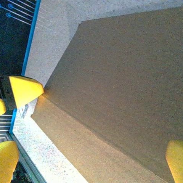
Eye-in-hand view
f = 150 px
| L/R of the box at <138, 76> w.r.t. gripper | Right. |
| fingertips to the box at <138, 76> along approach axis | 7.5 cm. |
